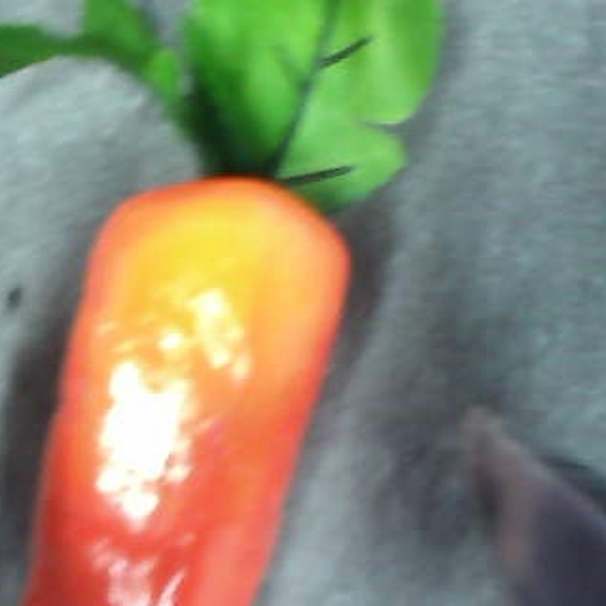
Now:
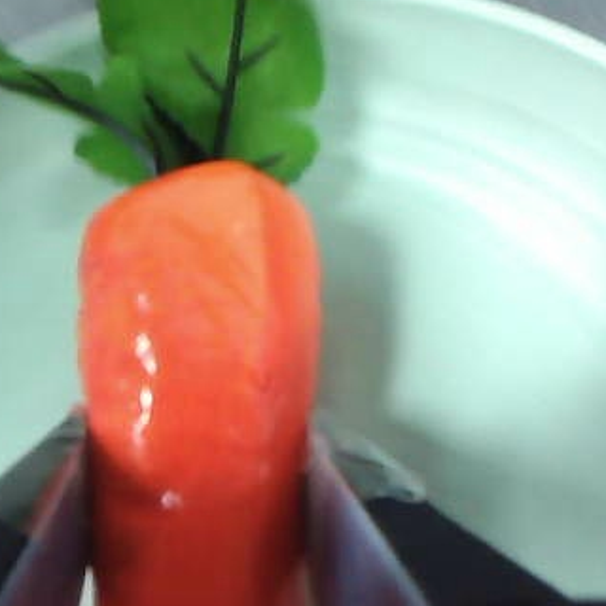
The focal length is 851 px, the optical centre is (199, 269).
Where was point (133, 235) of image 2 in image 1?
moved
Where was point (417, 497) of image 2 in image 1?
on the gripper
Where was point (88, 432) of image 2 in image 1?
on the gripper
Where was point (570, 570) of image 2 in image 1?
out of view
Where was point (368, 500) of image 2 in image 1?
on the gripper
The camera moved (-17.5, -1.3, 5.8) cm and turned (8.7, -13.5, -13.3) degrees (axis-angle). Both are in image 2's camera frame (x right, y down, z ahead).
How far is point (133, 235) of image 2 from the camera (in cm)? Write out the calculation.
In image 1: it moved, so can't triangulate
Depth ~ 12.5 cm
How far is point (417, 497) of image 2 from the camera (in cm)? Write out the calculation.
In image 1: it moves with the camera, so can't triangulate
Depth ~ 10.5 cm
